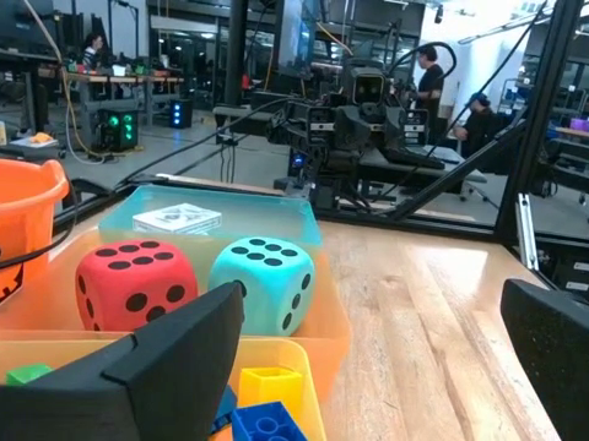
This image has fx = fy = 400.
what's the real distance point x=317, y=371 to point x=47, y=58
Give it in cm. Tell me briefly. The distance from point x=317, y=371 to point x=47, y=58 is 433.2 centimeters.
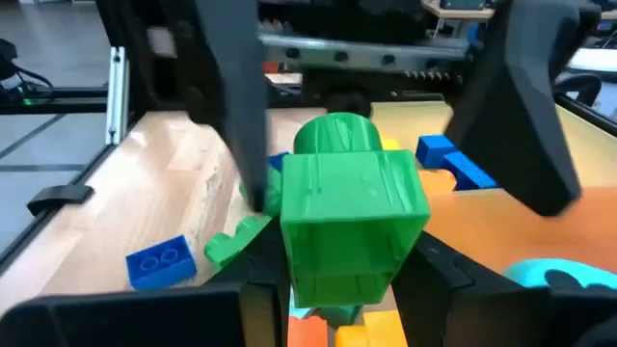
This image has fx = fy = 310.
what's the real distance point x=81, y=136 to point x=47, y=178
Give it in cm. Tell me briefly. The distance from point x=81, y=136 to point x=47, y=178 is 50.8 centimeters.
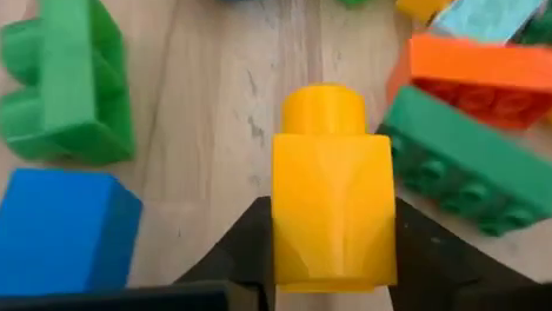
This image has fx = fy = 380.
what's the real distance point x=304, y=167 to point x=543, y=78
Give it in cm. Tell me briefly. The distance from point x=304, y=167 to point x=543, y=78 is 10.6 centimeters.
